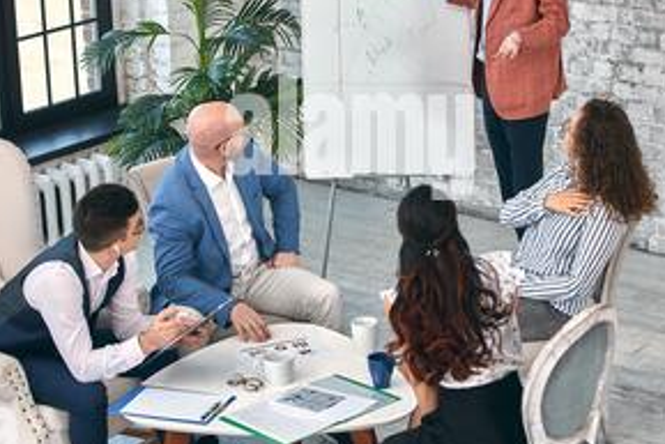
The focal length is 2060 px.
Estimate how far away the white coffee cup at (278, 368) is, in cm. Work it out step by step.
Edges: (274, 350), (274, 387)
True span ≈ 10.9 cm
Span in pixels = 387 - 350 = 37 px
Distance from the camera = focal length * true span / span in pixels = 2060 * 10.9 / 37 = 606.9 cm
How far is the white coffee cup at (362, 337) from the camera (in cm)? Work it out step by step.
Edges: (364, 316), (364, 353)
True span ≈ 11.6 cm
Span in pixels = 353 - 316 = 37 px
Distance from the camera = focal length * true span / span in pixels = 2060 * 11.6 / 37 = 645.8 cm
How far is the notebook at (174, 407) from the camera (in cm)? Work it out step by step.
Edges: (121, 402), (225, 409)
True span ≈ 30.2 cm
Span in pixels = sqrt((225 - 121)^2 + (409 - 402)^2) = 104 px
Distance from the camera = focal length * true span / span in pixels = 2060 * 30.2 / 104 = 598.2 cm
